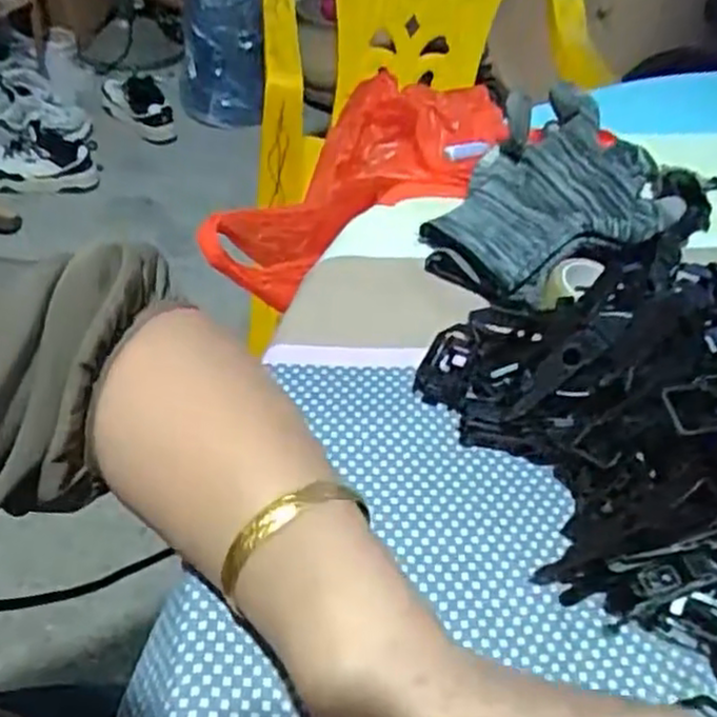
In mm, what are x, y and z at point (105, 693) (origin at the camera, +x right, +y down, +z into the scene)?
(-182, 241, 522)

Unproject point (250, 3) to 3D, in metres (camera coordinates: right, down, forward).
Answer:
(-0.284, -0.917, 2.002)

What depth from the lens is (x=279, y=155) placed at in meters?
1.260

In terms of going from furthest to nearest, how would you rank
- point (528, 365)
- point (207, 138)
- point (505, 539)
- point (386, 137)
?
point (207, 138), point (386, 137), point (528, 365), point (505, 539)

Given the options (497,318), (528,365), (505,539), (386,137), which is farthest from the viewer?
(386,137)

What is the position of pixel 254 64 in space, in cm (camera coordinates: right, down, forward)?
(-31.2, -86.9, 228.0)

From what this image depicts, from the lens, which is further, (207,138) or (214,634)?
(207,138)

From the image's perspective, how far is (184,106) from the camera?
2.506 m

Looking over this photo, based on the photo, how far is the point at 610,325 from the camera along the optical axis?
32.4 cm

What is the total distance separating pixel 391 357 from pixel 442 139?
0.664ft

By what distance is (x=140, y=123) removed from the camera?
7.221 ft

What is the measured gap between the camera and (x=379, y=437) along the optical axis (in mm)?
336

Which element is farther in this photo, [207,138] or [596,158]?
[207,138]

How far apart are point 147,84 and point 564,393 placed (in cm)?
217.4

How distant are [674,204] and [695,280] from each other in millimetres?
47

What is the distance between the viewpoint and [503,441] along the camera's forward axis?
332 millimetres

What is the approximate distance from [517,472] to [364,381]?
0.266ft

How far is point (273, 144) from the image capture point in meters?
1.184

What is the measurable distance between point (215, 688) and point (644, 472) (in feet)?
0.558

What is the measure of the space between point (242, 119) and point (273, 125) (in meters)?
1.144

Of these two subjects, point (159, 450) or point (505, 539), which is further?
point (505, 539)

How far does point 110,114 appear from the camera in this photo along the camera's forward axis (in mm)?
2273

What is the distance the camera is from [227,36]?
2.197 meters
